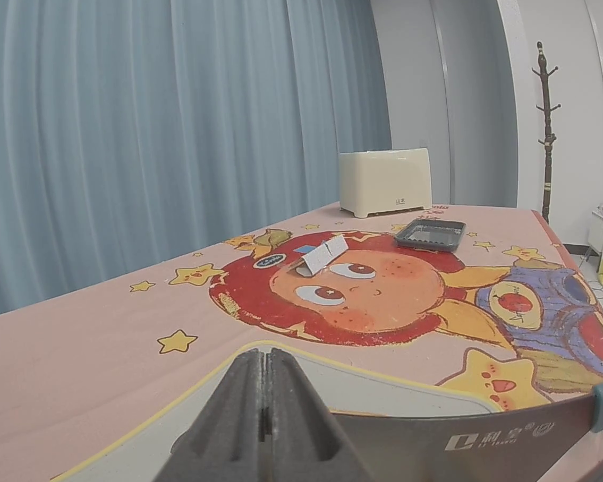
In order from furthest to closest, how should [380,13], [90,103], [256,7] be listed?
[380,13], [256,7], [90,103]

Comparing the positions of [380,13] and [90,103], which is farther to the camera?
[380,13]

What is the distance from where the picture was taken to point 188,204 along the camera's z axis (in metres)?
0.975

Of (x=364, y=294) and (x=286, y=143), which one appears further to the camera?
(x=286, y=143)

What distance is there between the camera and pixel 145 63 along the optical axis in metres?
0.749

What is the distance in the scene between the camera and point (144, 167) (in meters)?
0.820

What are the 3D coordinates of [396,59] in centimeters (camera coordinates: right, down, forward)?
(102.3, -180.9, 242.7)

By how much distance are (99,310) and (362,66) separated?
2555 mm

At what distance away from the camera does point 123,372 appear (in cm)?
18.4

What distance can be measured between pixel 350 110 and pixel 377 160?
1556mm

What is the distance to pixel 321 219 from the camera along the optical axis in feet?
2.252

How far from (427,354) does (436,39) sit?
306.0 cm

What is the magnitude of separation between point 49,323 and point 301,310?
29.5cm

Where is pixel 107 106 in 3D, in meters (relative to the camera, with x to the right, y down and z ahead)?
(-0.616, -0.430, 0.686)

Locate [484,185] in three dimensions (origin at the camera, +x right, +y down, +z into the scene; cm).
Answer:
(175.6, -48.6, 238.9)

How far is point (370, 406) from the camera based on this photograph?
0.532 feet

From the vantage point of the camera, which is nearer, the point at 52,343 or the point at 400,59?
the point at 52,343

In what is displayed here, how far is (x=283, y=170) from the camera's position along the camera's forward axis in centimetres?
143.7

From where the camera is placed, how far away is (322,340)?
239 mm

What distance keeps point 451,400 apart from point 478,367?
4.6cm

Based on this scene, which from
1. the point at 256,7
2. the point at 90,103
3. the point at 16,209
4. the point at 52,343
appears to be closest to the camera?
the point at 52,343

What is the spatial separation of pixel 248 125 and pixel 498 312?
1211 mm

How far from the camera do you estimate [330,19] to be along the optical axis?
5.484ft
